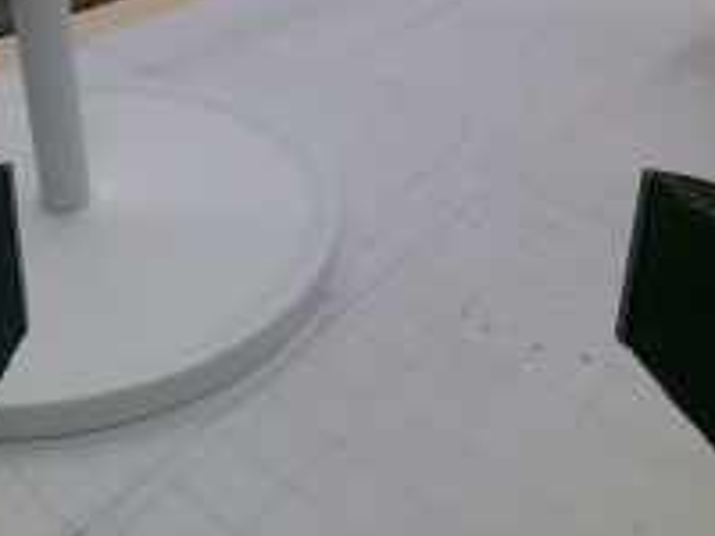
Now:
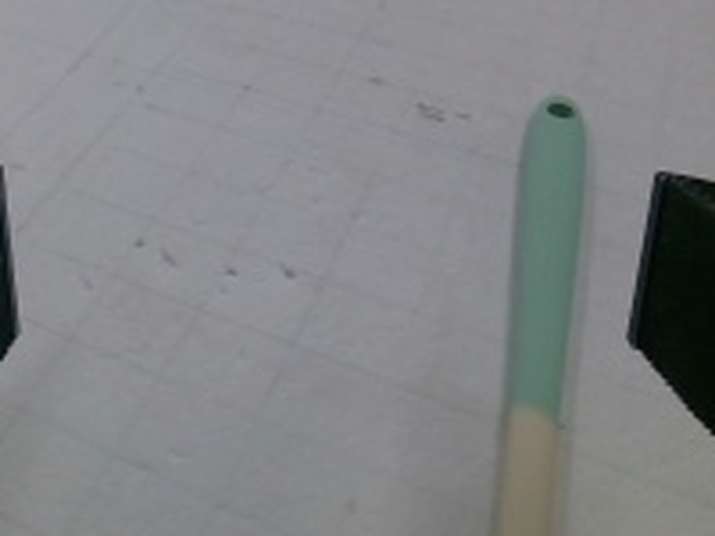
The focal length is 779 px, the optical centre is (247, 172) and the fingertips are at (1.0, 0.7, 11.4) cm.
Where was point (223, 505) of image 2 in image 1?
[532, 498]
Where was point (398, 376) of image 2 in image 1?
[678, 449]
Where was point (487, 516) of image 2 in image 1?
out of view
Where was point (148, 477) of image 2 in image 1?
[474, 465]
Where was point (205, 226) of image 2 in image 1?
[516, 313]
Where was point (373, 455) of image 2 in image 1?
[657, 496]
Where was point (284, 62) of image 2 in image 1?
[580, 212]
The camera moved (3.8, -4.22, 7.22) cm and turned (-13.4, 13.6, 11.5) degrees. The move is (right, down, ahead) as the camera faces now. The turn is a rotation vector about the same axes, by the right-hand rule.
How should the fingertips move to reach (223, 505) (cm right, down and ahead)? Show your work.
In image 1: (532, 498)
Lens distortion: small
With the camera's turn undone = (532, 498) rotated by (13.4, -13.6, -11.5) degrees = (361, 250)
Parallax in y = 250 - 505 = -255 px
Pixels from centre = 250 - 172 = 78 px
Depth = (focal length · move down - pixels from centre · move ahead) / parallax = (779 · (-4.22) - 78 · 7.22) / (-255) = (-3287.38 - 563.16) / (-255) = -3850.54 / (-255) = 15.1 cm
Right of the camera = (x - centre x) · depth / focal length = (223 - 247) · 15.1 / 779 = -0.5 cm
Down from the camera = (y - centre y) · depth / focal length = (505 - 172) · 15.1 / 779 = 6.5 cm
From the fingertips = (right, down, depth) - fingertips = (-0.5, 6.5, 15.1) - (1.0, 0.7, 11.4) = (-1.5, 5.8, 3.7) cm
Would the fingertips close on that exact spot? no
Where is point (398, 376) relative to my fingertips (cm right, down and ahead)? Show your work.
In image 1: (678, 449)
Lens distortion: small
With the camera's turn undone = (678, 449) rotated by (13.4, -13.6, -11.5) degrees = (472, 179)
Parallax in y = 179 - 376 = -197 px
Pixels from centre = 179 - 172 = 7 px
Depth = (focal length · move down - pixels from centre · move ahead) / parallax = (779 · (-4.22) - 7 · 7.22) / (-197) = (-3287.38 - 50.54) / (-197) = -3337.92 / (-197) = 16.9 cm
Right of the camera = (x - centre x) · depth / focal length = (398 - 247) · 16.9 / 779 = 3.3 cm
Down from the camera = (y - centre y) · depth / focal length = (376 - 172) · 16.9 / 779 = 4.4 cm
From the fingertips = (right, down, depth) - fingertips = (3.3, 4.4, 16.9) - (1.0, 0.7, 11.4) = (2.3, 3.7, 5.5) cm
Would the fingertips close on that exact spot? no
